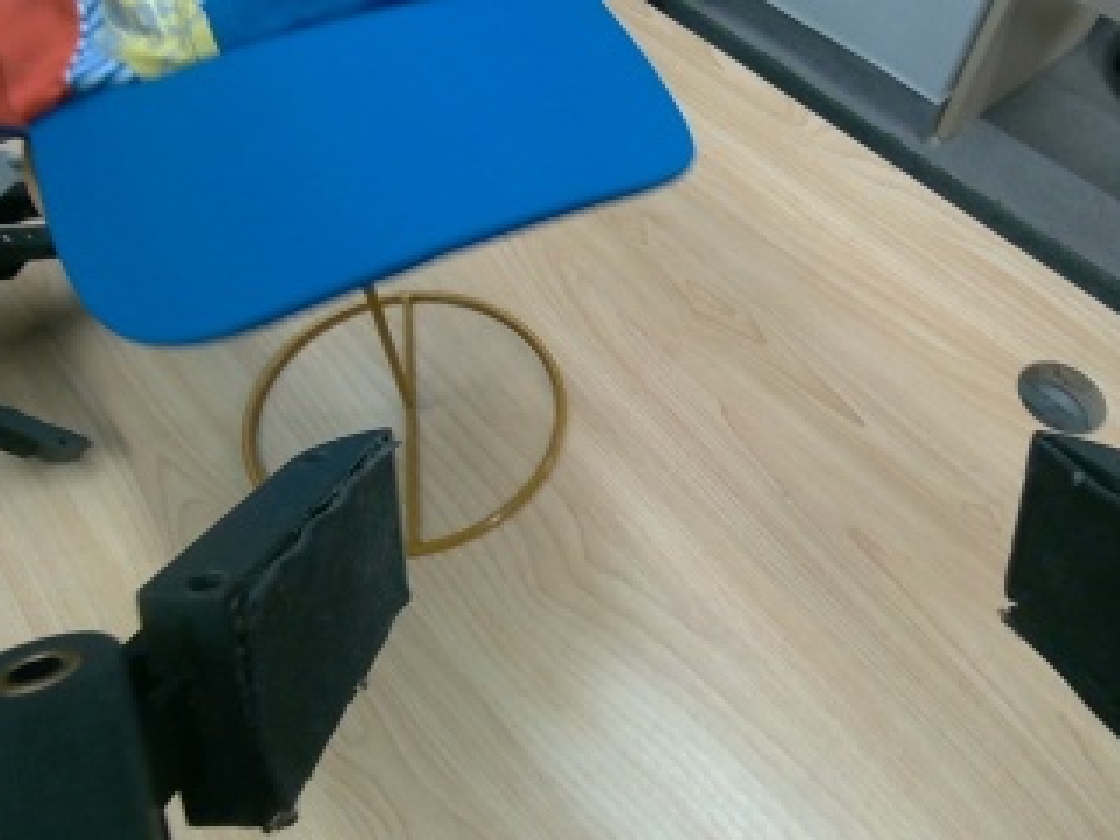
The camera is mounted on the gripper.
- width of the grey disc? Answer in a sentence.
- The span of the grey disc from edge to edge is 1.8 inches.
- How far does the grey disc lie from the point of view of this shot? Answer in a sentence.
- The range from the camera to the grey disc is 16.6 inches.
